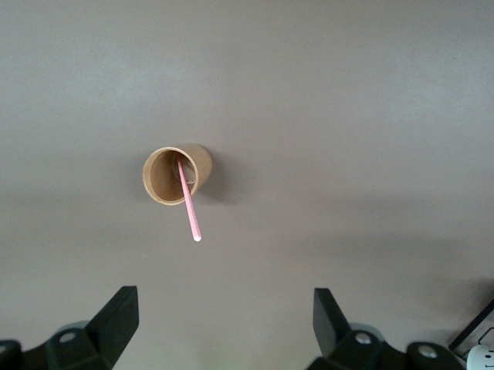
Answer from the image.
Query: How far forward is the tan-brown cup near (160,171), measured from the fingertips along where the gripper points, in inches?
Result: Along where the gripper points, the separation between its tips and the tan-brown cup near (160,171) is 12.1 inches.
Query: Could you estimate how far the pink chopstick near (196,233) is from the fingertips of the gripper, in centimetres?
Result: The distance separating the pink chopstick near (196,233) from the fingertips is 21.7 centimetres.
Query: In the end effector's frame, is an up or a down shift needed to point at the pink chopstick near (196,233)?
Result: To aim directly at the pink chopstick near (196,233), the end effector must shift, in its own frame, down.
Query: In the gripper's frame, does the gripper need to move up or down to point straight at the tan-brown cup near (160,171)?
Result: In the gripper's own frame, pointing straight at the tan-brown cup near (160,171) requires the gripper to move up.
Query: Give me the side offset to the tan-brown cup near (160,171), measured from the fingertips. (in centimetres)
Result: The off-center distance of the tan-brown cup near (160,171) from the gripper centerline is 12.4 centimetres left.
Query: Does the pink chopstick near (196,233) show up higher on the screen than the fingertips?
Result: Yes.
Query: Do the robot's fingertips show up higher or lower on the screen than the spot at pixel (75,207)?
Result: In the image, the robot's fingertips appear lower than the spot at pixel (75,207).
